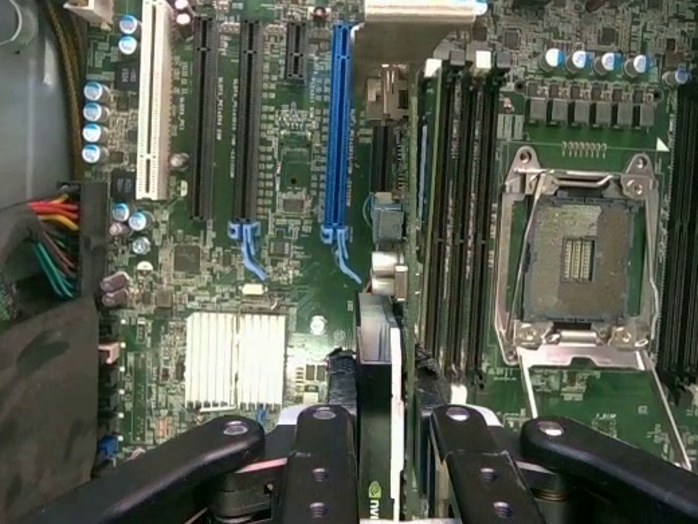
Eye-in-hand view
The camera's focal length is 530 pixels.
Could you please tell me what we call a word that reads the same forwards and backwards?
A palindrome

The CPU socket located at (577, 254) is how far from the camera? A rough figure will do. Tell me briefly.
The distance between the lens and the CPU socket located at (577, 254) is 248 mm.

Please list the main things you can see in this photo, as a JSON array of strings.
["motherboard", "CPU socket", "expansion slots", "memory slots", "heat sink", "capacitors", "coloured wires", "graphics card", "black gripper fingers"]

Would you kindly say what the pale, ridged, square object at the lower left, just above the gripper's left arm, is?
A heat sink

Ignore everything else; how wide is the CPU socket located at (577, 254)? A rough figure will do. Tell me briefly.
The CPU socket located at (577, 254) is approximately 75 mm in width.

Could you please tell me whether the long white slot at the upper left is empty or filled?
Empty

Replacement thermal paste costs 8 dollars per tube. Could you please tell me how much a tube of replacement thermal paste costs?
A tube of replacement thermal paste costs 8 dollars.

